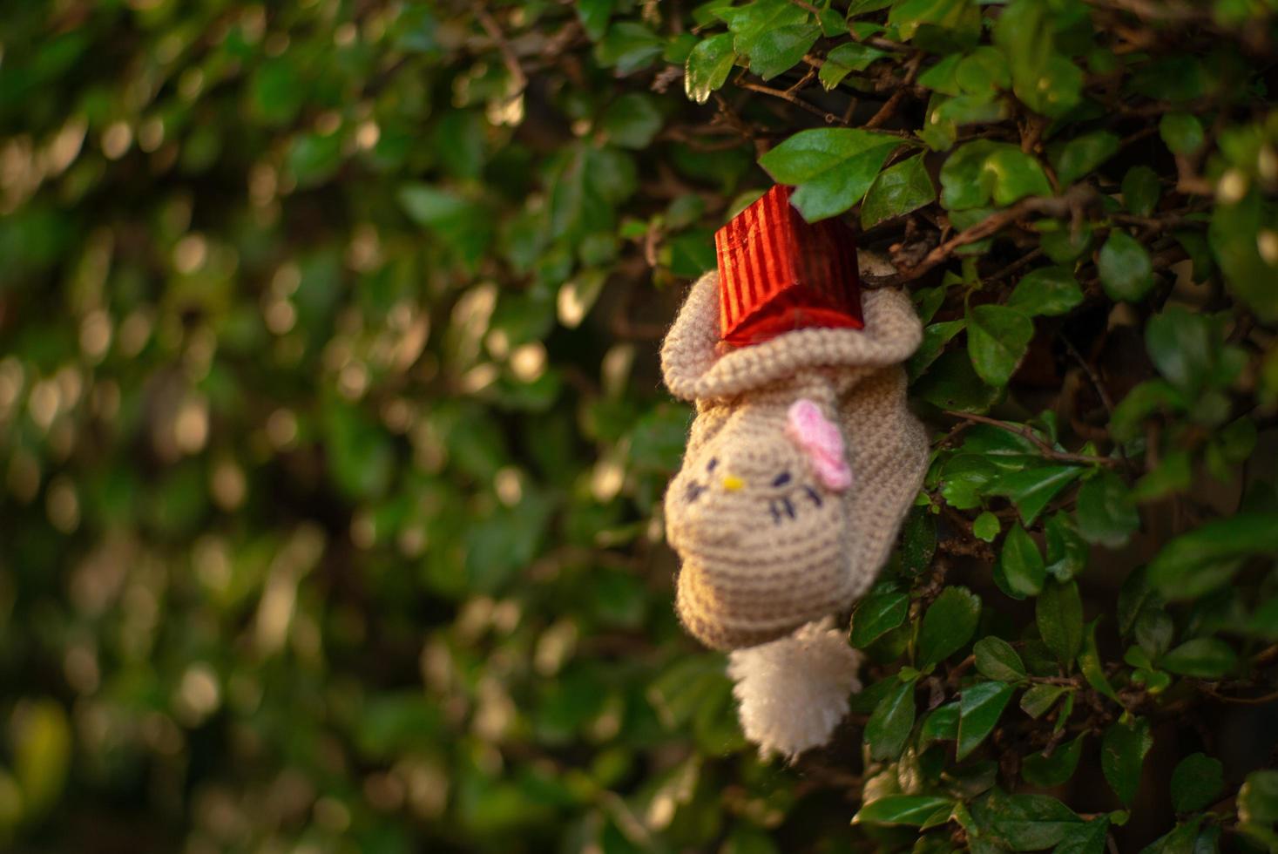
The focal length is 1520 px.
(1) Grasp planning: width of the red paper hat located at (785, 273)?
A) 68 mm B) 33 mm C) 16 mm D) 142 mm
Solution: B
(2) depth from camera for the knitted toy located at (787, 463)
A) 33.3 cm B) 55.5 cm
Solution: A
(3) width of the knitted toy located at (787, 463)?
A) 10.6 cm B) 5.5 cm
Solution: B
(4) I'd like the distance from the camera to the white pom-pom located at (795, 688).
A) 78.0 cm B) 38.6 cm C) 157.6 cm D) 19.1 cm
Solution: B
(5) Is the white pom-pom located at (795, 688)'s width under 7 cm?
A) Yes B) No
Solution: A
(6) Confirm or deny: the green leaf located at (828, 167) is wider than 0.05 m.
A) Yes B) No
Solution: B
